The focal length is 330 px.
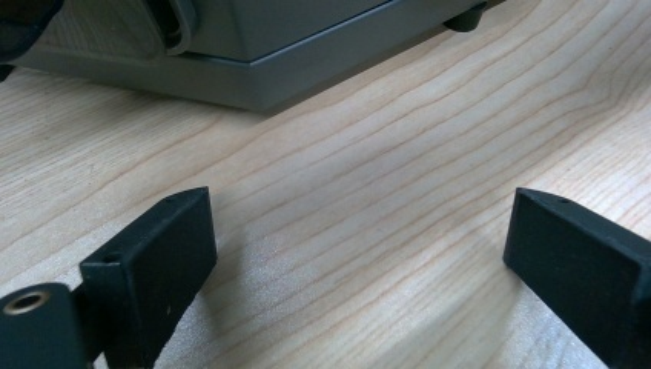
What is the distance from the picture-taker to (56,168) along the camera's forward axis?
3.57 inches

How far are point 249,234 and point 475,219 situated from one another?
55 millimetres

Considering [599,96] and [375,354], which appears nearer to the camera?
[375,354]

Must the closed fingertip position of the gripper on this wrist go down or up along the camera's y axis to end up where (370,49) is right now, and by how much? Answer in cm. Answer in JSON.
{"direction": "up", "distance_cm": 4.7}

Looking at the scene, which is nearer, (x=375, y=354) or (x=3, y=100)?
(x=375, y=354)

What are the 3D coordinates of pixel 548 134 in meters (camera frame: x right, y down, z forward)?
(0.064, -0.014, 0.095)

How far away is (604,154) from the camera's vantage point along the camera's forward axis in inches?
3.58

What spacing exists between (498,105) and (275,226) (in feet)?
0.247

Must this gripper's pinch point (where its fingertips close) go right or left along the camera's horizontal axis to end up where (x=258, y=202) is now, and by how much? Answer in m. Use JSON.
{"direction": "left", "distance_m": 0.027}

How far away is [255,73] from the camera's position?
0.256ft

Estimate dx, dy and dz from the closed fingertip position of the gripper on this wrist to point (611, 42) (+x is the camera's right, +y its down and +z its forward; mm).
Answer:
(89, -57, 1)

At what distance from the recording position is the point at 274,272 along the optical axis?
7.4cm

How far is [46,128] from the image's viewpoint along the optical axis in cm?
9.8

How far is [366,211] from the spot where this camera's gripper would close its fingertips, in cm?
3.0

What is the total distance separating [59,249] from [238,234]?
44 millimetres

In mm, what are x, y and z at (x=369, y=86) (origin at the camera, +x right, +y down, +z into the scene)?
(14, -31, 105)

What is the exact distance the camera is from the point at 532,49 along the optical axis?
0.113 m

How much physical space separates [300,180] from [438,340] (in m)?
0.049

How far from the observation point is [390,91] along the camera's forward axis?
10.4 centimetres

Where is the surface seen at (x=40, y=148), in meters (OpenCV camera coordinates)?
(-0.081, -0.010, 0.094)

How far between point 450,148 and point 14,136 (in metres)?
0.126

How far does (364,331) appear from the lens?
69 millimetres

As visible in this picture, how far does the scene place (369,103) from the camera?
10.1cm

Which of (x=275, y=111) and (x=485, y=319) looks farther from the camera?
(x=275, y=111)

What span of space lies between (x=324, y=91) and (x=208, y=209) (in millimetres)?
55
